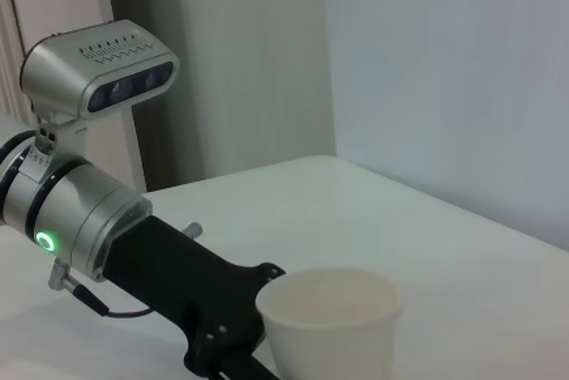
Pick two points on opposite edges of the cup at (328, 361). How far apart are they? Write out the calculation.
Physical span ~ 6.0 cm
Opposite edges: (281, 374), (393, 345)
Span in the image = sqrt((393 - 281)**2 + (374 - 345)**2) = 116 px
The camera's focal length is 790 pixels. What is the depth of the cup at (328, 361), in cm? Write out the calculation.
Depth = focal length * physical span / span in the image = 790 * 6.0 / 116 = 40.9 cm
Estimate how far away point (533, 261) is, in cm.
64.6
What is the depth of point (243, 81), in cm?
180.5
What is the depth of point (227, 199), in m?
0.860
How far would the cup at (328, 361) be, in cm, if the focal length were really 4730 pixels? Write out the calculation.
Depth = focal length * physical span / span in the image = 4730 * 6.0 / 116 = 244.7 cm
